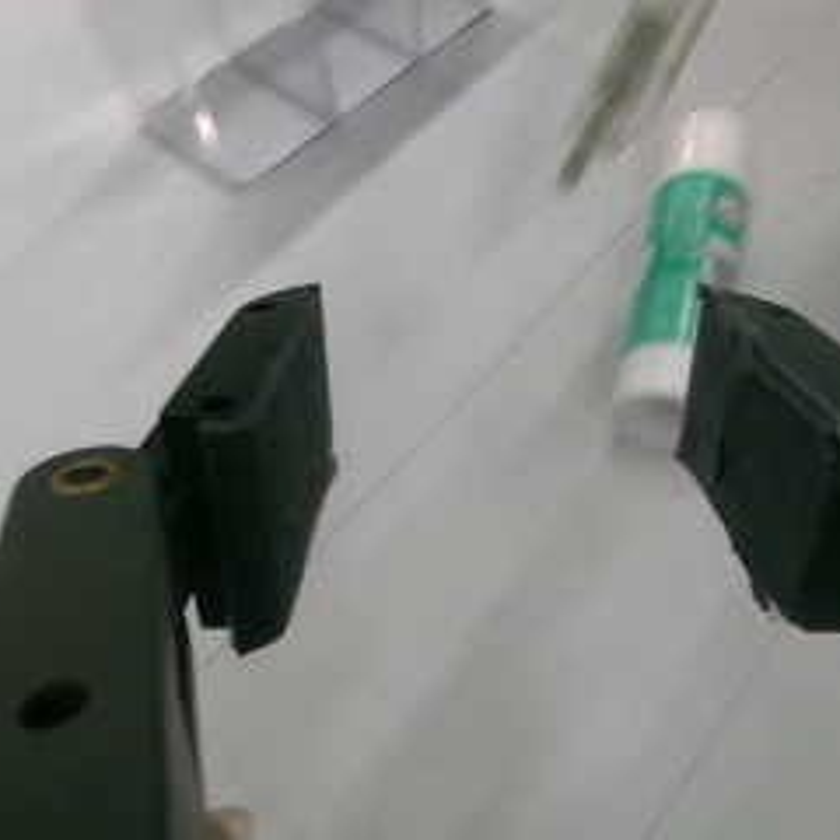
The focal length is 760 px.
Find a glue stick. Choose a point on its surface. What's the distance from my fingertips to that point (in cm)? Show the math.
Where the fingertips would meet: pixel (492, 387), depth ≈ 10.8 cm
Glue stick: pixel (698, 218), depth ≈ 19.0 cm
Forward = object depth − fingertip depth = 19.0 − 10.8 = 8.2 cm
Right of the fingertips ≈ 5.5 cm
Down from the fingertips ≈ -4.6 cm
Total distance = √(forward² + right² + down²) = √(8.2² + 5.5² + (-4.6)²) = 10.9 cm
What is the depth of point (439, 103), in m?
0.255
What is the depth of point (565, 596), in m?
0.172
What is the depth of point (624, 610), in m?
0.169
